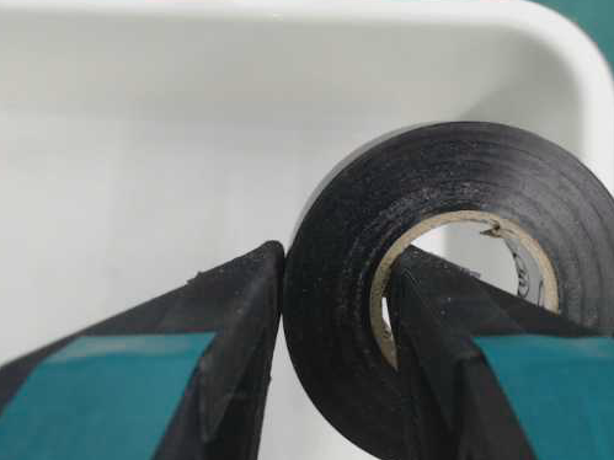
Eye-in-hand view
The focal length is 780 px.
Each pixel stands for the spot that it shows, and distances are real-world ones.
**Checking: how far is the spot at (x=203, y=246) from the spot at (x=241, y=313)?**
about 140 millimetres

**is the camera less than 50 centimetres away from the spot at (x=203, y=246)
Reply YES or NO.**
YES

